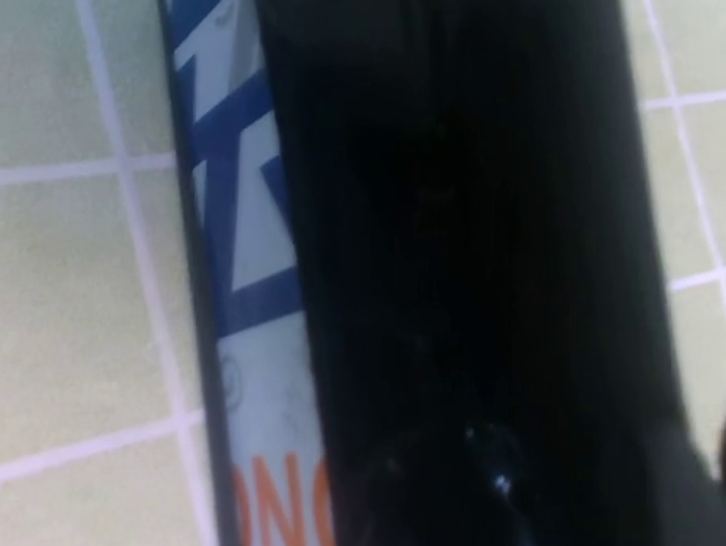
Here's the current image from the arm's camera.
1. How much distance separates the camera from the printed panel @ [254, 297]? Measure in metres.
Depth: 0.156 m.
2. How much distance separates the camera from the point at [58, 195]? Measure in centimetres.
I'd say 16.6 cm.
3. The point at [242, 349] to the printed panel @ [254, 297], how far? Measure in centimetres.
Just about 1.1 cm.
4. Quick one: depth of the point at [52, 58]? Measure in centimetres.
About 17.1 cm.
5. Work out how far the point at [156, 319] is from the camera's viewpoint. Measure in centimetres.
Roughly 17.1 cm.
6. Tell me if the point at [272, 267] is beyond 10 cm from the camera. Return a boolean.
True
